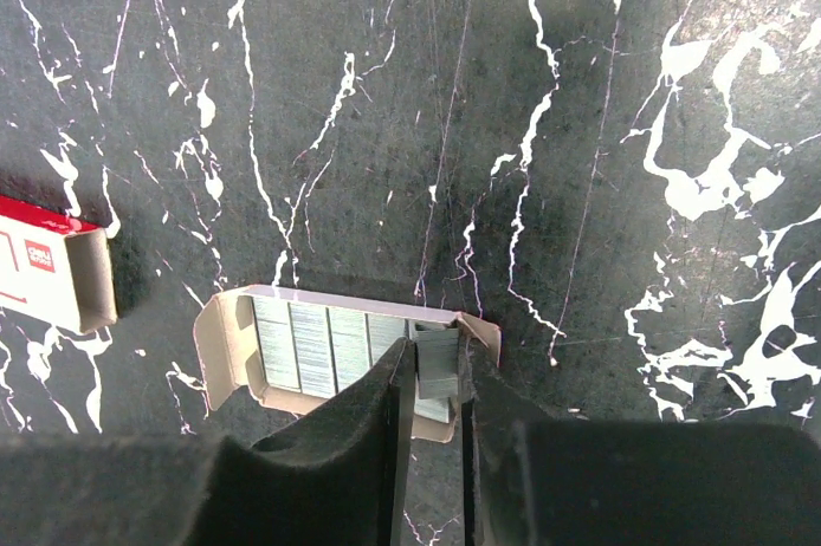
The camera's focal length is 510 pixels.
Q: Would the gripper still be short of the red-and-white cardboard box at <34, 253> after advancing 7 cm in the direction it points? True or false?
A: false
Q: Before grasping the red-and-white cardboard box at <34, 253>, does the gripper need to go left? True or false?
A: true
